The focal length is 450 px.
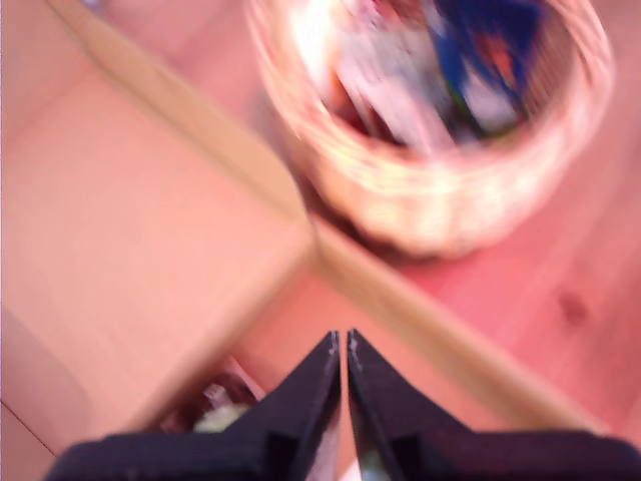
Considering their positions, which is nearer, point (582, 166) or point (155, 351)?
point (155, 351)

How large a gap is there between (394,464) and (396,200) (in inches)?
7.79

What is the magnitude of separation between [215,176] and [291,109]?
0.072m

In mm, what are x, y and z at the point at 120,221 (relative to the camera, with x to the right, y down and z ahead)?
(-127, -15, 279)

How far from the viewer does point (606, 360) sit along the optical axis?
300mm

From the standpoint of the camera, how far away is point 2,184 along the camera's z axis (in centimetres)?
29.0

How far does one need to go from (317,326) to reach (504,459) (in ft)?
0.882

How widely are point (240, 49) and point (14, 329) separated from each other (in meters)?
0.281

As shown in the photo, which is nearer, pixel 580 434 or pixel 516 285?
pixel 580 434

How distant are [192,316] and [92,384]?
65mm

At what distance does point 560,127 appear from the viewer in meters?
0.223

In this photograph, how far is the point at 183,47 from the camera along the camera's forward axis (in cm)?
40.8

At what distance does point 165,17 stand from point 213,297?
0.299 m

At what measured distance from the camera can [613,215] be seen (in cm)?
32.9

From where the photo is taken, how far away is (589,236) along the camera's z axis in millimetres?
326

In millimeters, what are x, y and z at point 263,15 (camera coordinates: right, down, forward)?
(-35, -126, 249)

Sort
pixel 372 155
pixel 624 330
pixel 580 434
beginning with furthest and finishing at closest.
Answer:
pixel 624 330
pixel 372 155
pixel 580 434

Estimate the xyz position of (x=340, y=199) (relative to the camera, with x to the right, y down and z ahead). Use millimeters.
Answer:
(8, -30, 290)

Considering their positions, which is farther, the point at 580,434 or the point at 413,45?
the point at 413,45

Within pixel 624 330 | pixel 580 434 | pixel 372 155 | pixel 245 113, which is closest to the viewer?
pixel 580 434

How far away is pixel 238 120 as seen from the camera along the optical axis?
380 mm

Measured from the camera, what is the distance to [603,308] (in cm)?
31.0

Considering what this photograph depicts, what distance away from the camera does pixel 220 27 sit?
41.1cm
